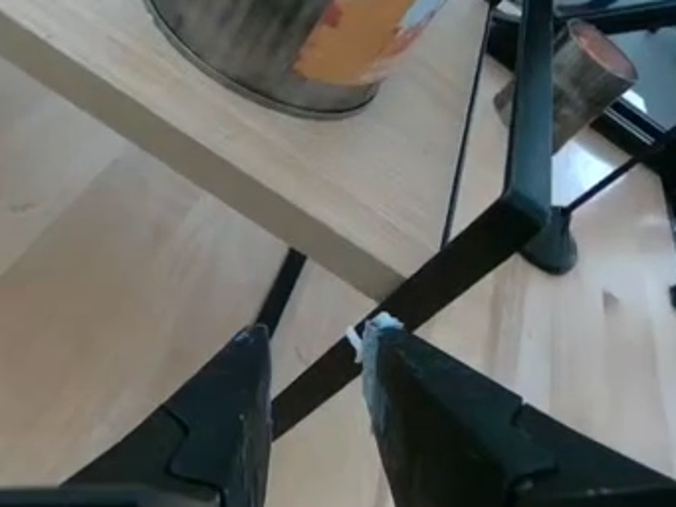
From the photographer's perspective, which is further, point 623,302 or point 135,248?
point 623,302

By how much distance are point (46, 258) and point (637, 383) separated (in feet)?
1.256

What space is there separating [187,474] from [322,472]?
23.5 cm

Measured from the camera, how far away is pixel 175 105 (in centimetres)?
14.1

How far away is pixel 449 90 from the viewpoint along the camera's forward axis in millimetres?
220

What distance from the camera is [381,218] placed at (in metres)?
0.158

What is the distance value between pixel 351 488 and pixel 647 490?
0.256 metres

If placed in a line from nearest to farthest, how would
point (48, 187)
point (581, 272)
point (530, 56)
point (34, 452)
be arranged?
point (530, 56) → point (34, 452) → point (48, 187) → point (581, 272)

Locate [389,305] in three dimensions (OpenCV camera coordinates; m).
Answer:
(0.011, 0.012, 0.153)

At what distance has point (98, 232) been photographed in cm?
28.6

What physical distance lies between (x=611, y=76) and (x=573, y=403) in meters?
0.280

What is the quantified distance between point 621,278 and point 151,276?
15.29 inches

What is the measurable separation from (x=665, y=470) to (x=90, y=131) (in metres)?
0.388

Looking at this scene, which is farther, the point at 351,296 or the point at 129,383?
the point at 351,296

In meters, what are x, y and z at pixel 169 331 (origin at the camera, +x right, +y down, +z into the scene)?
(-0.075, 0.035, 0.278)

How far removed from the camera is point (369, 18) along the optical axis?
0.479 ft

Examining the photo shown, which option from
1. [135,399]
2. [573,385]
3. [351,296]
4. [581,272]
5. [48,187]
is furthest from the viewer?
[581,272]

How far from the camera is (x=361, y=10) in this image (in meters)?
0.144

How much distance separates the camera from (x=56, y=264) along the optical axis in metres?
0.266

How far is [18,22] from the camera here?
0.426 ft

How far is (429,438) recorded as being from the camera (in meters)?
0.081

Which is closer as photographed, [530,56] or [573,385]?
[530,56]

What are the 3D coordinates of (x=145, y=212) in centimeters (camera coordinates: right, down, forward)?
(-9.6, -2.0, 30.9)
